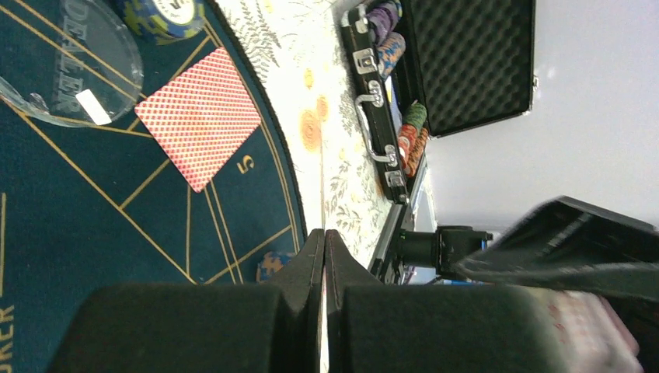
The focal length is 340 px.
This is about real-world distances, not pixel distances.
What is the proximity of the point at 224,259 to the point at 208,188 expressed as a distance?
0.05 m

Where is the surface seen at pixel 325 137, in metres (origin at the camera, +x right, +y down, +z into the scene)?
(-0.007, -0.060, 0.382)

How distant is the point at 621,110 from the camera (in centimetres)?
61.7

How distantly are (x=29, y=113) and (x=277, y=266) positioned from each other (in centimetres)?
17.6

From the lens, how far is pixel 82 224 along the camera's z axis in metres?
0.16

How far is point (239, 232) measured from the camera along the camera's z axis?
251 millimetres

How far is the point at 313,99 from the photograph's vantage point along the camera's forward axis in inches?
14.17

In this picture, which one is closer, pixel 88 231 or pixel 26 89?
pixel 26 89

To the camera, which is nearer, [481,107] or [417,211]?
[481,107]

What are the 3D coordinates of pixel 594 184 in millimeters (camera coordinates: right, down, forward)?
(581, -12, 728)

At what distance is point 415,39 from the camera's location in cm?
58.2

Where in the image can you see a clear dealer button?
(85, 70)

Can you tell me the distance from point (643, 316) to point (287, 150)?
0.27 m

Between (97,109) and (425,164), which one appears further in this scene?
(425,164)

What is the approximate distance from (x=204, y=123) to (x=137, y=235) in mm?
84

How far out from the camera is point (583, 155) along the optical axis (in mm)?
696

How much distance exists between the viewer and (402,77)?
1.936 ft

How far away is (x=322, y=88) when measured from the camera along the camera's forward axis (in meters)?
0.38
